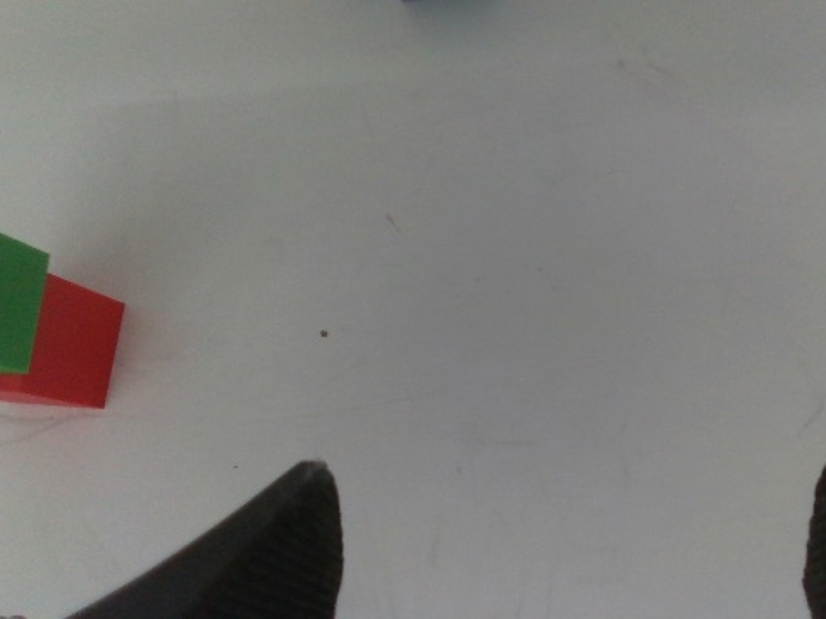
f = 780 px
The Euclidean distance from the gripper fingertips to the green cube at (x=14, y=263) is 26.7 cm.
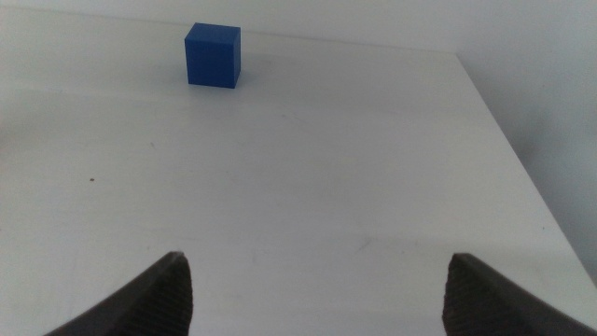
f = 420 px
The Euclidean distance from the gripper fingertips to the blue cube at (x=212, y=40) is 37.4 cm.
